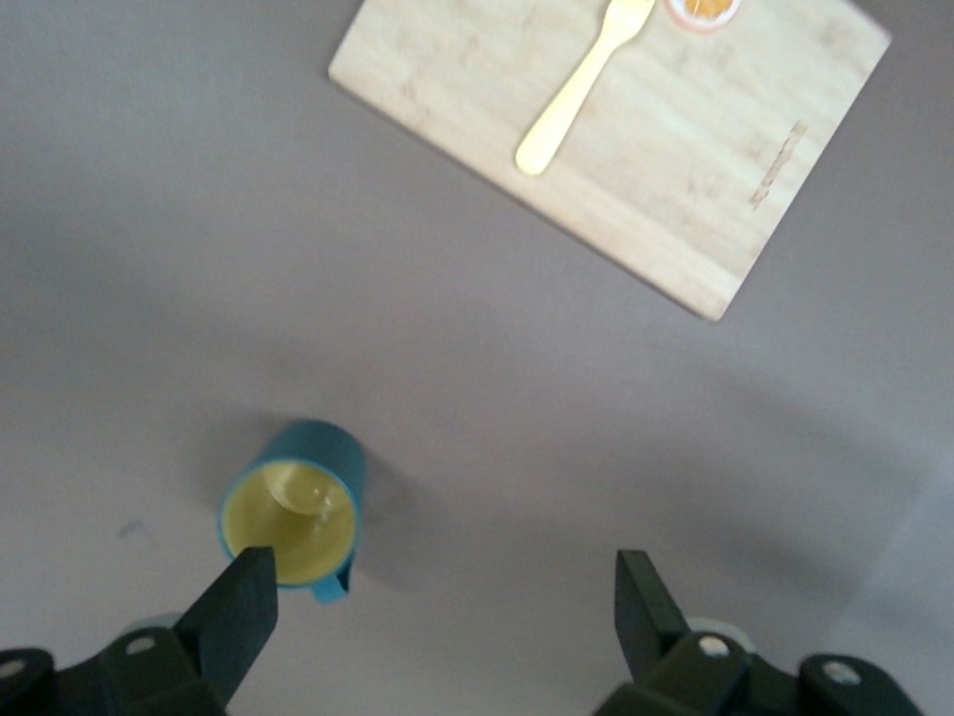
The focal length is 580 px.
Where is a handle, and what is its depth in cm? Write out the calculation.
Location: (541, 142)
Opposite edges: (523, 172), (606, 34)
Size in the image = sqrt((606 - 523)^2 + (172 - 34)^2) = 161 px
Real size ≈ 10.8 cm
Distance = focal length * real size / size in the image = 580 * 10.8 / 161 = 38.9 cm
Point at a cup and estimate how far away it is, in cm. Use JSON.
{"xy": [292, 503], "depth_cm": 40.9}
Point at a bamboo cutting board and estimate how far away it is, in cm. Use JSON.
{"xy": [696, 137], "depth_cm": 41.1}
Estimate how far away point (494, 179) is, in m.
0.399
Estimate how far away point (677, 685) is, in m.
0.094
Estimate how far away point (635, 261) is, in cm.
42.2
